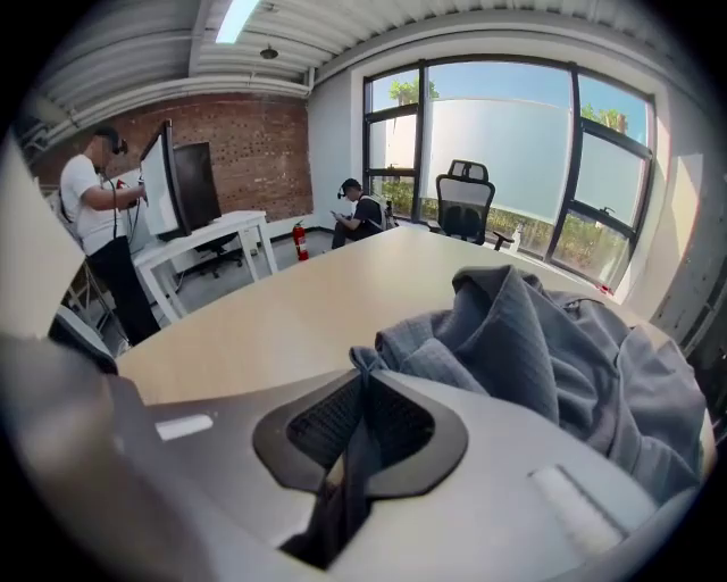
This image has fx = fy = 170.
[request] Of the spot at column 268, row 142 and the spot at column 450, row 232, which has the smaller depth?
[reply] I'd say the spot at column 450, row 232.
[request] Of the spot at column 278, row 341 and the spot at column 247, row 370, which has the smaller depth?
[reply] I'd say the spot at column 247, row 370.
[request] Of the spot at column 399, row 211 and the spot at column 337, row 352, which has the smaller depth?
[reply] I'd say the spot at column 337, row 352.
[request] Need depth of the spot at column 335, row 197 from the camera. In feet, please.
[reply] The camera is 8.5ft from the spot at column 335, row 197.
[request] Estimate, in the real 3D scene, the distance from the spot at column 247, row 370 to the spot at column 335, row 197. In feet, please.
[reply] They're about 9.7ft apart.
